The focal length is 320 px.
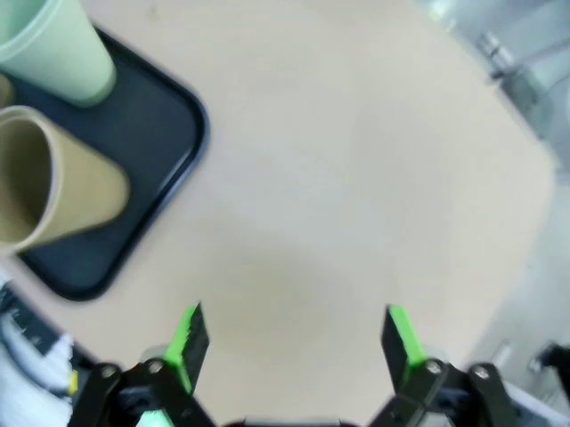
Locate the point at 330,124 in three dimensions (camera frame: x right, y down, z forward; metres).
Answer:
(0.047, -0.107, 0.330)

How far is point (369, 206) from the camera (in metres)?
0.341

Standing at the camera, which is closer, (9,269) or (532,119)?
(9,269)

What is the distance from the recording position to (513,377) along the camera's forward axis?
1509mm

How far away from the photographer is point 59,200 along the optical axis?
0.487ft

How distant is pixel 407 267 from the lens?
353 millimetres

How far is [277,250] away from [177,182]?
120 millimetres

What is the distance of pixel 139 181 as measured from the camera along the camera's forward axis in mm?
298

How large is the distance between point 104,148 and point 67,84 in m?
0.082

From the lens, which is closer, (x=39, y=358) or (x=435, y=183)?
(x=435, y=183)

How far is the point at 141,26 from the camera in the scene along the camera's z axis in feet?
0.948

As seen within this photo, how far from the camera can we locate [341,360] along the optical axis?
0.346 meters

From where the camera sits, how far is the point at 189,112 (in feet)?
0.992

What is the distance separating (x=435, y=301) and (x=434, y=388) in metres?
0.319

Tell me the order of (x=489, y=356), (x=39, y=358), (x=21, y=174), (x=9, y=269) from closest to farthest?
(x=21, y=174), (x=9, y=269), (x=39, y=358), (x=489, y=356)

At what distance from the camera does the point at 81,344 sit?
295 millimetres

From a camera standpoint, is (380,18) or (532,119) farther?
(532,119)

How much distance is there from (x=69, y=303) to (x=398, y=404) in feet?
1.141

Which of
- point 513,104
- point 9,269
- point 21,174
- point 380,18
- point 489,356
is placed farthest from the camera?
point 489,356

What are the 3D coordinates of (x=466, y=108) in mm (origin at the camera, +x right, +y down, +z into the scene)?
(237, -152, 359)

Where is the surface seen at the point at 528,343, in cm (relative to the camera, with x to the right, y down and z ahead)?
(151.6, 74.7, 150.7)

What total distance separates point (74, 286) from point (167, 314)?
0.363 feet

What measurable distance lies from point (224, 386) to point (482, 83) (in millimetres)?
516
